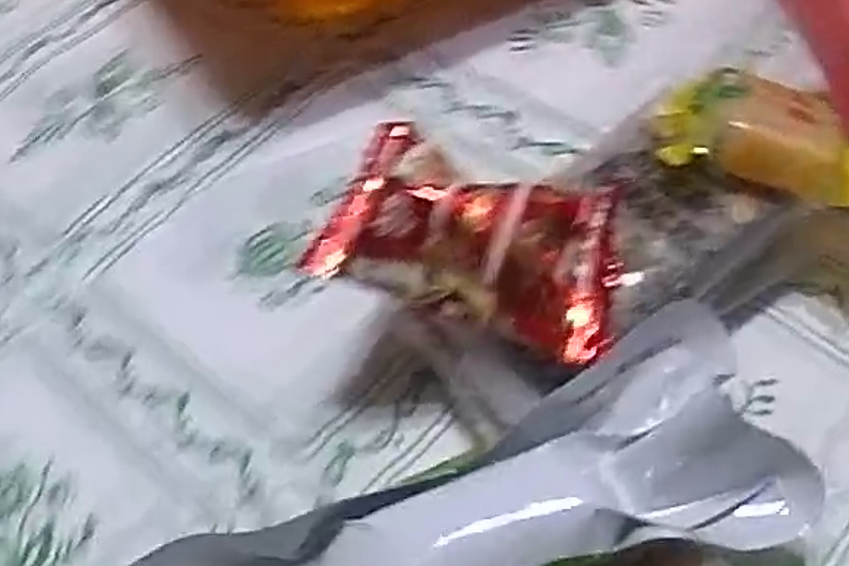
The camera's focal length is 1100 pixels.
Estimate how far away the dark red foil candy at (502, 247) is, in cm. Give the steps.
Real span ≈ 5.2 cm
Edge pixels: (348, 186), (619, 294)
Span in the image = √((619 − 348)² + (294 − 186)²) = 292 px
Depth = focal length × real span ÷ span in the image = 1100 × 5.2 ÷ 292 = 19.6 cm
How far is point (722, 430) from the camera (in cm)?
16.4
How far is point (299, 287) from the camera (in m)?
0.232
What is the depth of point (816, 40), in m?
0.194
